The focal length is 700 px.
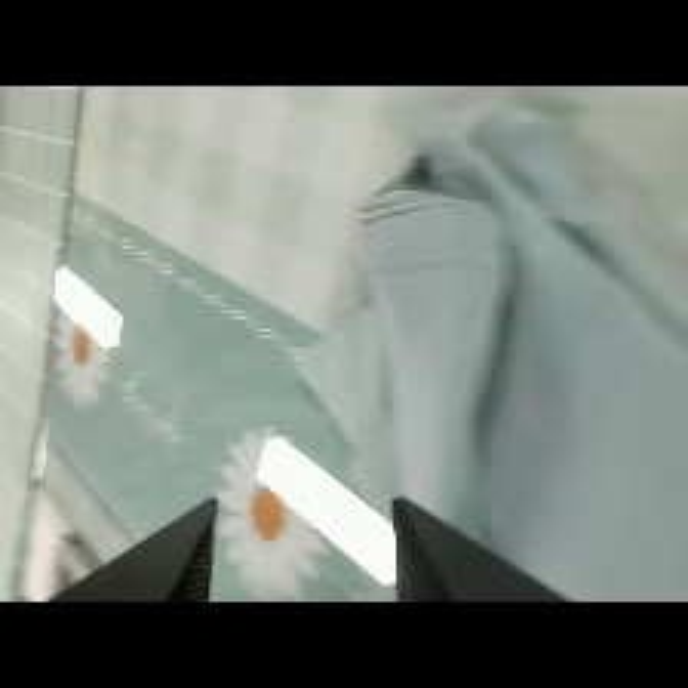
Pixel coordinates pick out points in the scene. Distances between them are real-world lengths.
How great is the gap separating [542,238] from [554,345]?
49mm

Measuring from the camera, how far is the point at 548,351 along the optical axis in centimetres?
32.1

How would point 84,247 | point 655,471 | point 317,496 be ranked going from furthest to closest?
point 84,247 > point 317,496 > point 655,471

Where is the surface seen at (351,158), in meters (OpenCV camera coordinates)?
(0.030, -0.127, 0.399)

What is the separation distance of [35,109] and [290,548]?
55.8 cm

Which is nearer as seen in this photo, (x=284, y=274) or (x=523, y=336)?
(x=523, y=336)

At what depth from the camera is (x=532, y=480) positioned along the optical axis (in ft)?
1.09

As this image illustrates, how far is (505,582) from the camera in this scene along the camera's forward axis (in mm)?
140

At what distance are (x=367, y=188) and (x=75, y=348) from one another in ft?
1.45

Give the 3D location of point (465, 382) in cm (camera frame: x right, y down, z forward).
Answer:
(8.3, 0.0, 35.1)

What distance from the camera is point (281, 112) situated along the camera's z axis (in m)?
0.44

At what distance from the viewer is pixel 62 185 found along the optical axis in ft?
2.34

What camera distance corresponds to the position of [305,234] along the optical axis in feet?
1.44

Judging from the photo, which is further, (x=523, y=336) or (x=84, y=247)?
(x=84, y=247)

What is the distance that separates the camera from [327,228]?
422 mm

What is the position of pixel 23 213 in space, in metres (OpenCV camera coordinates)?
(-0.316, -0.194, 0.808)

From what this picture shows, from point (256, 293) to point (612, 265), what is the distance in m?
0.25

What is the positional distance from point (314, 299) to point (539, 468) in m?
0.17

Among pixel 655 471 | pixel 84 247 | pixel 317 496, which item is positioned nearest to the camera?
pixel 655 471

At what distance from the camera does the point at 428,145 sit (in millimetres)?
358

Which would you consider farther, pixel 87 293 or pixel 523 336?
pixel 87 293

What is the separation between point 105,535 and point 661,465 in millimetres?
566

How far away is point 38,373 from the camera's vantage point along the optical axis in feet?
2.66
